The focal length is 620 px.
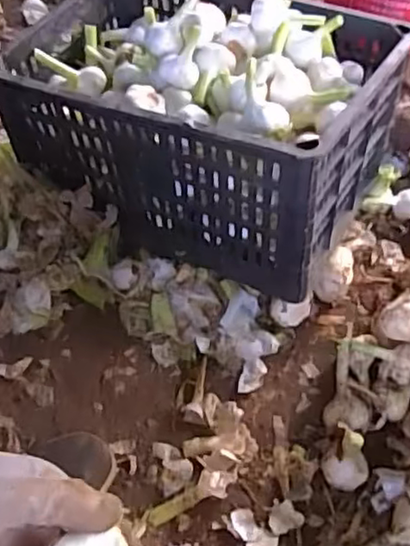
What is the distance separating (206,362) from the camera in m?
0.810

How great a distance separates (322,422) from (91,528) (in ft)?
1.613

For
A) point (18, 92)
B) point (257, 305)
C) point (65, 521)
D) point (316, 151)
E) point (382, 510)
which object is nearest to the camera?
point (65, 521)

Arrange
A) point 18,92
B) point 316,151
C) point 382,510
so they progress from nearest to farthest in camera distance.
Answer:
point 316,151
point 382,510
point 18,92

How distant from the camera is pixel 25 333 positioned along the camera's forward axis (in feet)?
2.680

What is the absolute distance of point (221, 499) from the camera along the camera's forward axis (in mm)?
718

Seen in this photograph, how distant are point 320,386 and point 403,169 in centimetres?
41.2

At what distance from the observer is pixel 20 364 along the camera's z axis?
77.9 centimetres

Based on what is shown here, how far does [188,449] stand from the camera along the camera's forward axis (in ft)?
2.405

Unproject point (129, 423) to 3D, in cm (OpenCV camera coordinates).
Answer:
(-9.3, 18.5, 76.0)

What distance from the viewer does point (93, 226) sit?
2.926 ft

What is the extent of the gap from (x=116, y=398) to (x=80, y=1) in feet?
1.843

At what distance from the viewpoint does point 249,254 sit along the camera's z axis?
0.804 meters

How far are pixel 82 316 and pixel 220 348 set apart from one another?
7.59 inches

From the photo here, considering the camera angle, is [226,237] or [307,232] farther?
[226,237]

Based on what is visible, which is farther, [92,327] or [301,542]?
[92,327]

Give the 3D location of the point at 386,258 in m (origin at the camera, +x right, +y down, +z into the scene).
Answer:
(0.266, -0.021, 0.924)

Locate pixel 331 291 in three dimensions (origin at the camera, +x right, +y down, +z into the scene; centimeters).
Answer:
(16.8, 2.5, 83.6)

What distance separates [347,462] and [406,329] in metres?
0.169

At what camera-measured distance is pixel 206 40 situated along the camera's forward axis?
2.633 feet

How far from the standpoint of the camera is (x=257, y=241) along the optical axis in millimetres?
763

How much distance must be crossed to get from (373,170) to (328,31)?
22.6 centimetres

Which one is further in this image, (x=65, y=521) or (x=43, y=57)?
(x=43, y=57)
